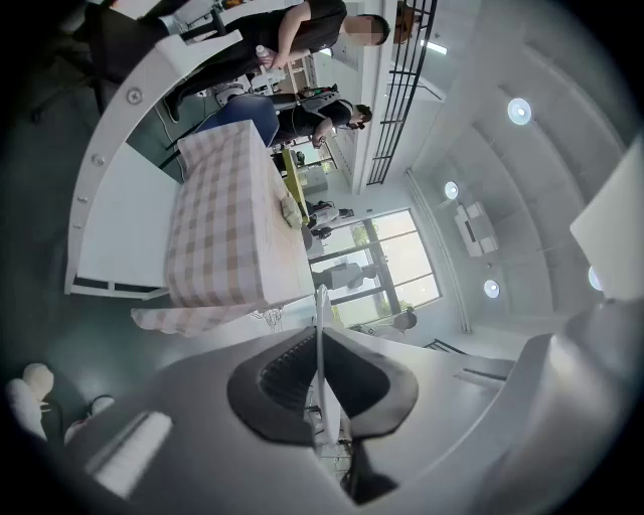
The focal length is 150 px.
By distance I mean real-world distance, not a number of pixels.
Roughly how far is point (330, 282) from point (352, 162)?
3.518m

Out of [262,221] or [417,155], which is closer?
[262,221]

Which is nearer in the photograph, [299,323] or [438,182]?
[299,323]

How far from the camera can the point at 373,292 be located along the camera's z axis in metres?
4.643

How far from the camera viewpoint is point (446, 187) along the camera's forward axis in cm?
354.7

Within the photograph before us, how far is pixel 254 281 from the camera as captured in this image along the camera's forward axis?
30.6cm

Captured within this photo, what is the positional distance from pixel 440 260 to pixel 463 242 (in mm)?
1053

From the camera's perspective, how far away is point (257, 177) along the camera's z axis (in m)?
0.421

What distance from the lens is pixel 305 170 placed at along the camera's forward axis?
255.1cm

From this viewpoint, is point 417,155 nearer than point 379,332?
No

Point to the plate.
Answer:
(320, 308)

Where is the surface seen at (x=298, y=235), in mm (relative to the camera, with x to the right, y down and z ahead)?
(-139, -116, 899)

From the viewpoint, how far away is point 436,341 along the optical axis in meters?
3.795

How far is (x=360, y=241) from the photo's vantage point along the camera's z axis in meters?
5.030

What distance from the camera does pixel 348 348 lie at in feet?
0.243

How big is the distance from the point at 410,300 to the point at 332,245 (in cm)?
316.3

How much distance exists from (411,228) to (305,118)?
4.973 metres

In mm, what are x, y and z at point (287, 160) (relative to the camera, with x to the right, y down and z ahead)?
(-518, -1436, 2059)
